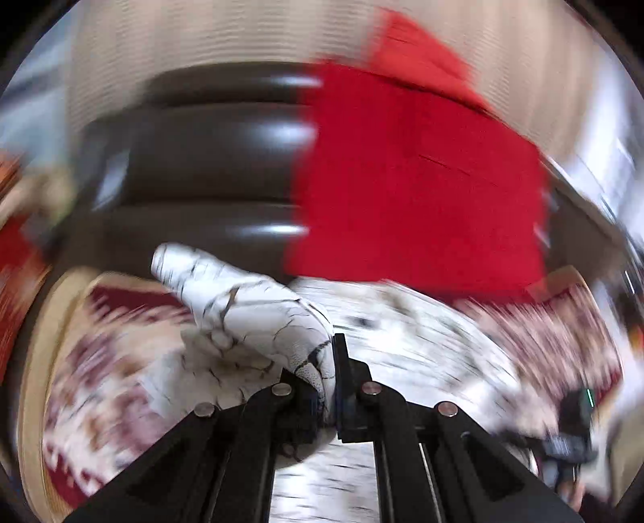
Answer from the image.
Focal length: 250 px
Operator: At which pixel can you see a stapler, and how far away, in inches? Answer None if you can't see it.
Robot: None
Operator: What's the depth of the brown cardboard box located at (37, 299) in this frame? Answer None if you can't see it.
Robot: None
Operator: Tell me how far it is between the surface at (395, 178) and the surface at (296, 159).
Robot: 7.9 inches
Operator: Distance of the red floral bed cover located at (133, 362) from the lens? Answer None if you can't see it.
Robot: 11.1 inches
